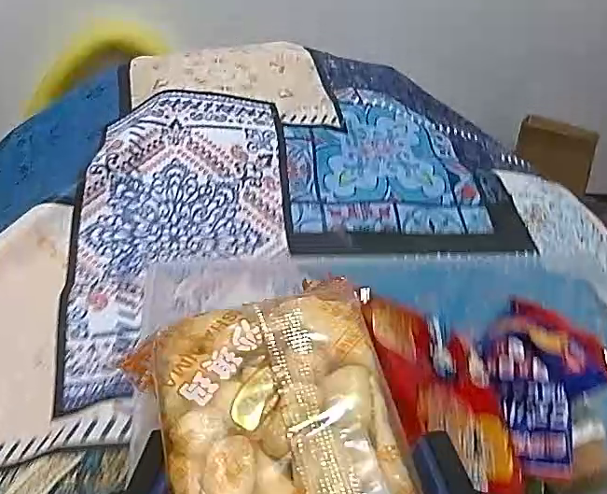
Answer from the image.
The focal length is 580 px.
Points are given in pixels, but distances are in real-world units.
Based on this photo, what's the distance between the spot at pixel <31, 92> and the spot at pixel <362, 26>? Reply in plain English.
The spot at pixel <362, 26> lies at a distance from the spot at pixel <31, 92> of about 821 millimeters.
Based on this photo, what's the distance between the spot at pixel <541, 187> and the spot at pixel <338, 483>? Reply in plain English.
The spot at pixel <338, 483> lies at a distance from the spot at pixel <541, 187> of about 557 millimeters.
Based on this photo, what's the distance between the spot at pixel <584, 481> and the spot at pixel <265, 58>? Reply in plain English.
The spot at pixel <265, 58> lies at a distance from the spot at pixel <584, 481> of about 525 millimeters.
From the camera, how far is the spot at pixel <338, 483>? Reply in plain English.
In camera coordinates, the spot at pixel <338, 483> has a depth of 96 millimeters.
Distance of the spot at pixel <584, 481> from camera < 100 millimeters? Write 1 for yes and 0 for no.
0
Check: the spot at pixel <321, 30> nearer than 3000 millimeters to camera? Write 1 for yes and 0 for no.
1
